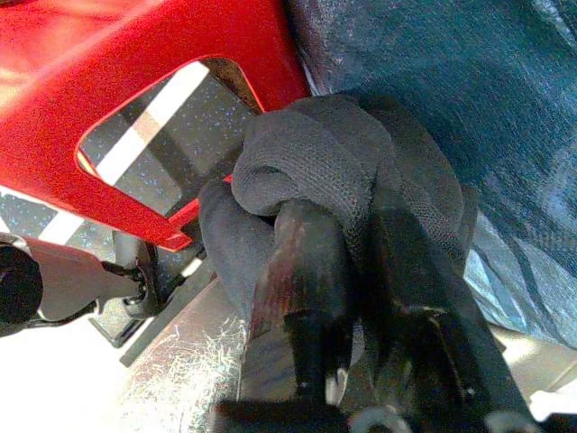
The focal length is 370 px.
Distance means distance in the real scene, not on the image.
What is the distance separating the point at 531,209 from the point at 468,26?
0.104 metres

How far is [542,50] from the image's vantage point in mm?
128

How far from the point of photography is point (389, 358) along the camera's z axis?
0.208 feet

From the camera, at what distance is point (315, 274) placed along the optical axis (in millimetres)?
60

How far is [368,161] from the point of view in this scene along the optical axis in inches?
3.37

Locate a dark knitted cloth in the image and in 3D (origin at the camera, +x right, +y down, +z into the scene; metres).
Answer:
(316,163), at (0.006, -0.010, 0.078)

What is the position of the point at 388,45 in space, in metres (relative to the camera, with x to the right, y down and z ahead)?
(0.054, -0.087, 0.190)

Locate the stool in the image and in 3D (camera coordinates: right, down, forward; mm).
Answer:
[109, 81], at (-127, -93, 260)

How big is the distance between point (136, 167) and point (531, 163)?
0.672m

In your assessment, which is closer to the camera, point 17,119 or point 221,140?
point 17,119

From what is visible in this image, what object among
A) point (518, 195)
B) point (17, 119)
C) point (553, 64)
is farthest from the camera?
point (17, 119)

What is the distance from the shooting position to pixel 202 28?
0.265 m

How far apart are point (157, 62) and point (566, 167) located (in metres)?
0.263

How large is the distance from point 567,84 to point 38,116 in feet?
0.973

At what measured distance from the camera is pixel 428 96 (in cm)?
19.4

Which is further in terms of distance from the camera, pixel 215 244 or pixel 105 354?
pixel 105 354

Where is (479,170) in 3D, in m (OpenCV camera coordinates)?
(0.107, -0.023, 0.200)

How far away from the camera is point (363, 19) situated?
0.628ft

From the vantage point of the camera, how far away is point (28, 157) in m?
0.269
